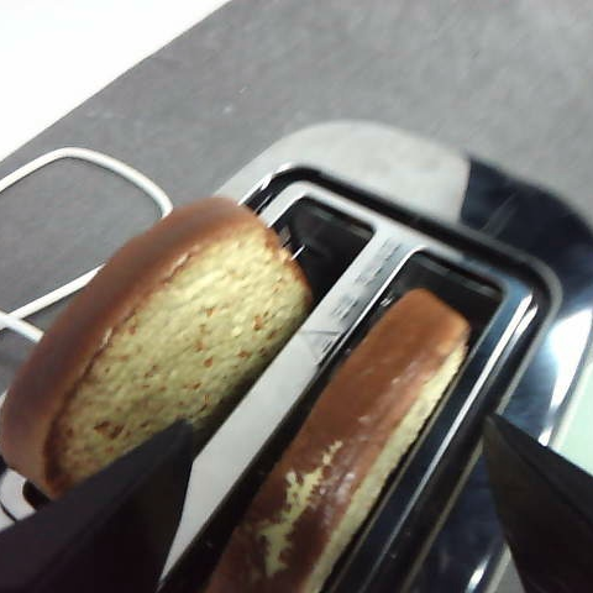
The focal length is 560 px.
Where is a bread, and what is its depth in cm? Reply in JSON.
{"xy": [189, 309], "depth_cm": 16.3}
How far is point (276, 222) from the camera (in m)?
0.217
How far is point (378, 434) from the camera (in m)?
0.130
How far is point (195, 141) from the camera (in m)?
0.523
